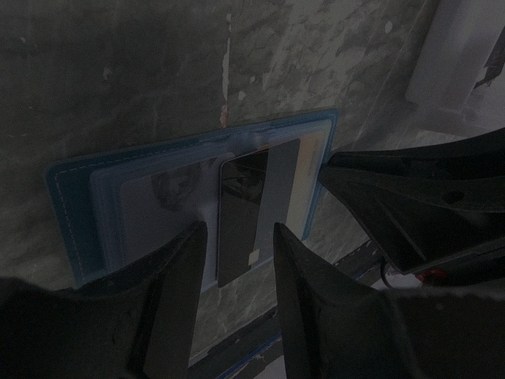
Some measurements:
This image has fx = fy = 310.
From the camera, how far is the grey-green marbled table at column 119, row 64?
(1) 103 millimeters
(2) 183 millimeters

(1)

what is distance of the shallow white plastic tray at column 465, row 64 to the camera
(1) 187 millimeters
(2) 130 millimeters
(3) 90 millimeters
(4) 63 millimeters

(1)

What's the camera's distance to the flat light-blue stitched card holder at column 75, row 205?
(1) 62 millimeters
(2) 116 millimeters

(2)

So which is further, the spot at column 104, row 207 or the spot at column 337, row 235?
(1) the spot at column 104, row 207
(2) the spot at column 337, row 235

(2)

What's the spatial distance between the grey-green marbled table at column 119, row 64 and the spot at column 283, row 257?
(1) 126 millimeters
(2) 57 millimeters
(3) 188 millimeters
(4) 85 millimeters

(4)

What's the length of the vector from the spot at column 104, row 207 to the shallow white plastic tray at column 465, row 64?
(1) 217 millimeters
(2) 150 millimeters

(1)

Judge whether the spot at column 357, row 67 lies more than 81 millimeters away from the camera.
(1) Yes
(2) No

(1)

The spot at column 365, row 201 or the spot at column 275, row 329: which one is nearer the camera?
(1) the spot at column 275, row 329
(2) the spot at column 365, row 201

(2)

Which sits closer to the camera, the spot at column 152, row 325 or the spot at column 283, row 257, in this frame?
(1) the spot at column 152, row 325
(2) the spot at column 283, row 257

(1)

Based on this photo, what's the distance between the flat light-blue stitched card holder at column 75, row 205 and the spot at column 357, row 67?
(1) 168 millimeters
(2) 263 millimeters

(1)

